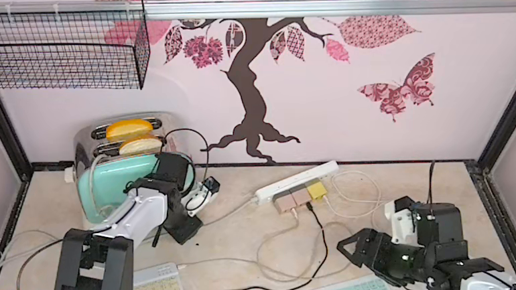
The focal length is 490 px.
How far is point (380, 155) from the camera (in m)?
1.246
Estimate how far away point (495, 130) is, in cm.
118.8
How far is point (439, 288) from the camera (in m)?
0.668
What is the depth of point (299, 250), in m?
1.069
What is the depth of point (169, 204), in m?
0.848
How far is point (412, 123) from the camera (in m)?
1.183
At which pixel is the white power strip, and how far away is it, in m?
(264, 196), 1.130 m
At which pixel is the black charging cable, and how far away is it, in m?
(315, 217), 1.130 m
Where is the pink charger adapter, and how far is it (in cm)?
(287, 203), 113.1 cm
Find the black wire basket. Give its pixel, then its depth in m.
(81, 37), 0.957 m
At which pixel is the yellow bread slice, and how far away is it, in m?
(125, 129), 1.032 m
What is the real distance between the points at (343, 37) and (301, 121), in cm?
23.3
